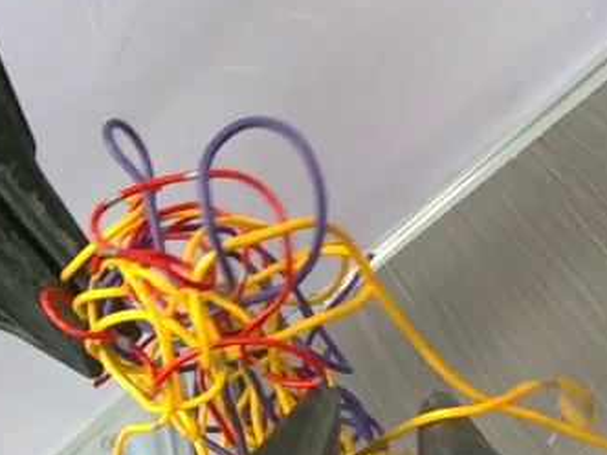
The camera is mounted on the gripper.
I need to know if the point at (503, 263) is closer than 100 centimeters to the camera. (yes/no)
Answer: Yes.
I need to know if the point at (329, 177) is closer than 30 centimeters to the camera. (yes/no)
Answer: No.
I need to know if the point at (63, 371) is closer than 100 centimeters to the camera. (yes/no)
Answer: Yes.
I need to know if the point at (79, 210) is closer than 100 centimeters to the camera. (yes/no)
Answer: Yes.
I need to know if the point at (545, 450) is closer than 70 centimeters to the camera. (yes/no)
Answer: Yes.
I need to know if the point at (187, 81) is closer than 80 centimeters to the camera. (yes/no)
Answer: Yes.
